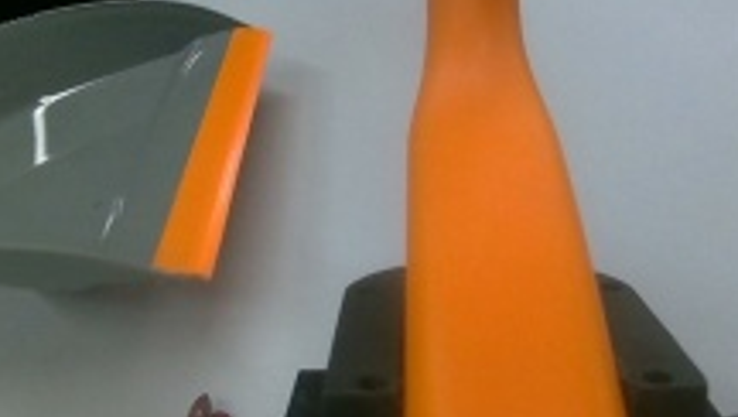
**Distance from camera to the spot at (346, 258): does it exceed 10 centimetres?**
Yes

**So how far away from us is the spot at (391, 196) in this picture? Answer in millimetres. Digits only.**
277

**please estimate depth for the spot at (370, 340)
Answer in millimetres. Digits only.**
91

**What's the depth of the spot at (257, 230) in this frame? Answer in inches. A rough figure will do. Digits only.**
11

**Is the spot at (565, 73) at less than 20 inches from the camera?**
Yes

